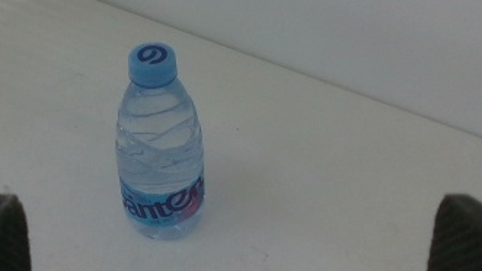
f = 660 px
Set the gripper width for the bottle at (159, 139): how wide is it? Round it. 6 cm
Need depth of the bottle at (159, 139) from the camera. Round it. 44 cm
